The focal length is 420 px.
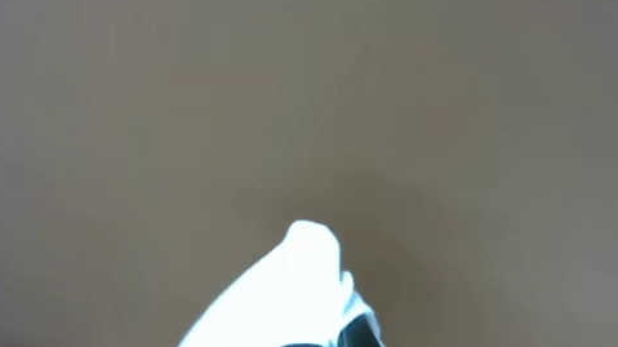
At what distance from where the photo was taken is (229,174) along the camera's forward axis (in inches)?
9.68

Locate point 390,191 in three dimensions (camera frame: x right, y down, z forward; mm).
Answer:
(46, 10, 235)

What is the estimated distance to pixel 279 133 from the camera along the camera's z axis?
8.73 inches

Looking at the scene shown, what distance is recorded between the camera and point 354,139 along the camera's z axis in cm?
21.7

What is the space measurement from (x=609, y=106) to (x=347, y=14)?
0.416 feet

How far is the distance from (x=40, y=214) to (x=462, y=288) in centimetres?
29.6

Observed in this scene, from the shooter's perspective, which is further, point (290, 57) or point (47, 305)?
point (47, 305)

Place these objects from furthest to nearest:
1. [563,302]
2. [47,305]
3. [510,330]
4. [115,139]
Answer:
[47,305] > [510,330] > [563,302] > [115,139]

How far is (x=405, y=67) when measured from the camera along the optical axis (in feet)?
0.613

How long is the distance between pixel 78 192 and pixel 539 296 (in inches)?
12.46

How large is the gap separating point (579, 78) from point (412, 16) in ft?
0.262

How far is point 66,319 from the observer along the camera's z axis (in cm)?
38.7

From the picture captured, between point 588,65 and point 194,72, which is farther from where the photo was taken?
point 194,72

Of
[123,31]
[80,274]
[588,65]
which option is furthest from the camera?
[80,274]

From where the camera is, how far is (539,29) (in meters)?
0.166

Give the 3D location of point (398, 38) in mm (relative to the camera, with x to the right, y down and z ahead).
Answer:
(39, -59, 179)

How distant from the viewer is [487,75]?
18.3 centimetres

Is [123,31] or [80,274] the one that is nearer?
[123,31]

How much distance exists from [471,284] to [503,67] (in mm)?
162

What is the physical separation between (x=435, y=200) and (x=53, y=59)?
0.696 ft

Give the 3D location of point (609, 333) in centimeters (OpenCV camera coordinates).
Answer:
(22.8, 12.2, 30.1)

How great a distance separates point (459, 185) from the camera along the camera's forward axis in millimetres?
224

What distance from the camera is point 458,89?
18.9 cm
